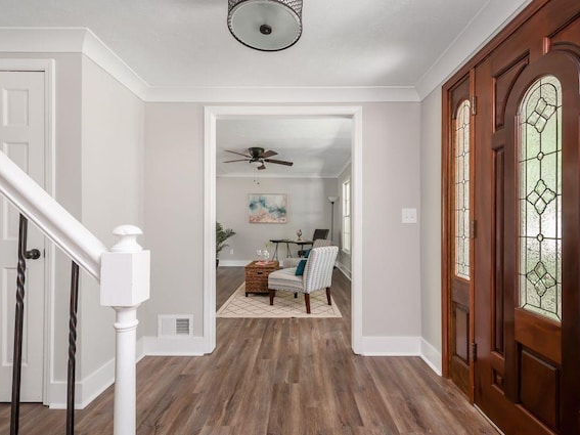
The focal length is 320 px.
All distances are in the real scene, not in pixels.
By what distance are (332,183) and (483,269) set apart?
6.34m

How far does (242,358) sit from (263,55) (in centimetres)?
239

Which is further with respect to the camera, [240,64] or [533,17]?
[240,64]

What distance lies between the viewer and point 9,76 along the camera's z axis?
1970 mm

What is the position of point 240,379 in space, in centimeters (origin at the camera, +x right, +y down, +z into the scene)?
(-36, 119, 236)

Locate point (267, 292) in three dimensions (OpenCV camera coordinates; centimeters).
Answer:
(-35, 114, 491)

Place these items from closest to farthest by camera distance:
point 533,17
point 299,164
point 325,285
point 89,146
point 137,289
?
point 137,289
point 533,17
point 89,146
point 325,285
point 299,164

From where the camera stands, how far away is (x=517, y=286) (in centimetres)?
171

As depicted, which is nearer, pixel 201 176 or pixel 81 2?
pixel 81 2

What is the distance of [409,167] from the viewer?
2.87m

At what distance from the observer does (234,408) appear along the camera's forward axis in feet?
6.53

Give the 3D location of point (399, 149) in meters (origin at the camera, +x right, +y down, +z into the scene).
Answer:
(0.96, -0.59, 2.87)

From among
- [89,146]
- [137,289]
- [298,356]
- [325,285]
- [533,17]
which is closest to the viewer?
[137,289]

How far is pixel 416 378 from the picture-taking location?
2.42 meters

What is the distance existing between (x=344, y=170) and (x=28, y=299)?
19.8 ft

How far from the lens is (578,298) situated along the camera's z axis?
134cm

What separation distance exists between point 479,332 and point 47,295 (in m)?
2.69

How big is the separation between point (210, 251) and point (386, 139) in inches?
72.5

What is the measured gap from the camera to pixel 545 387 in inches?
59.7

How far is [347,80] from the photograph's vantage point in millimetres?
2683

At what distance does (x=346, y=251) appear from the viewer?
276 inches

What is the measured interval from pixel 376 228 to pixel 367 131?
2.82 ft

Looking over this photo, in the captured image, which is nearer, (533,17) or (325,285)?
(533,17)
